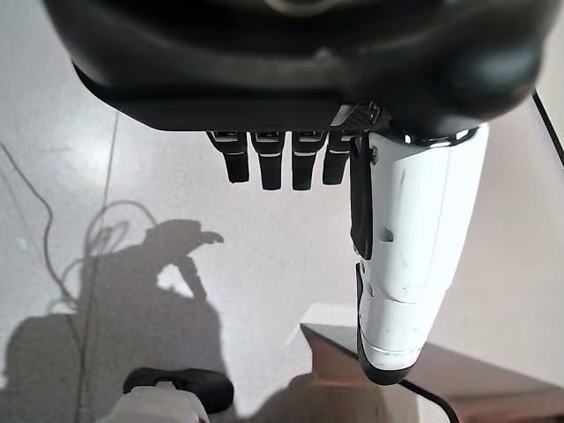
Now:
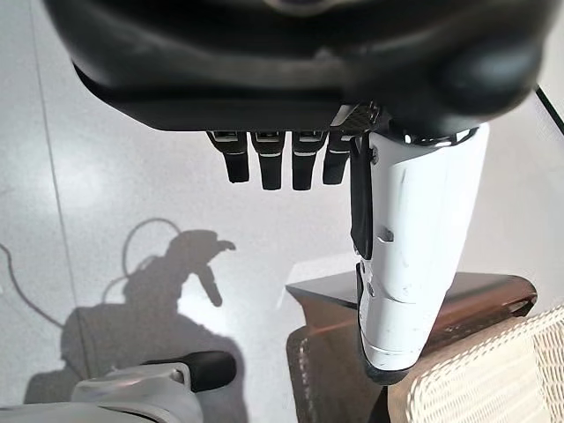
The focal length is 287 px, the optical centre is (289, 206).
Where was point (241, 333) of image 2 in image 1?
[244, 362]
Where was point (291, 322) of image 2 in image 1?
[297, 366]
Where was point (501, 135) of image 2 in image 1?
[538, 229]
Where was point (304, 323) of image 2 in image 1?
[310, 370]
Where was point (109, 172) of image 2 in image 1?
[164, 159]
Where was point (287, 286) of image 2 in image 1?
[302, 325]
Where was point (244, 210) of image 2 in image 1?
[280, 233]
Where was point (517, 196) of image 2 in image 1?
[543, 295]
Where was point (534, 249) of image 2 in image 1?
[551, 356]
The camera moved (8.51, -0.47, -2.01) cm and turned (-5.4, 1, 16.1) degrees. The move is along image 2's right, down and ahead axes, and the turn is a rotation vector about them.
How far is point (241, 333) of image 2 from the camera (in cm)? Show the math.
In image 1: (244, 362)
Lens distortion: small
Corrected for the turn = (244, 362) rotated by (5.4, -1, -16.1) degrees = (281, 336)
Shift in x = 281 - 241 = 40 px
Pixels from centre = 281 - 289 = -8 px
Depth = (focal length * move right - pixels from centre * move ahead) / shift = (287 * 8.51 - (-8) * (-2.01)) / 40 = (2442.37 - 16.08) / 40 = 2426.29 / 40 = 60.7 cm
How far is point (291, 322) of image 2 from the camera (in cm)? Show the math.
In image 1: (297, 366)
Lens distortion: small
Corrected for the turn = (297, 366) rotated by (5.4, -1, -16.1) degrees = (330, 325)
Shift in x = 330 - 291 = 39 px
Pixels from centre = 330 - 289 = 41 px
Depth = (focal length * move right - pixels from centre * move ahead) / shift = (287 * 8.51 - 41 * (-2.01)) / 39 = (2442.37 - (-82.41)) / 39 = 2524.78 / 39 = 64.7 cm
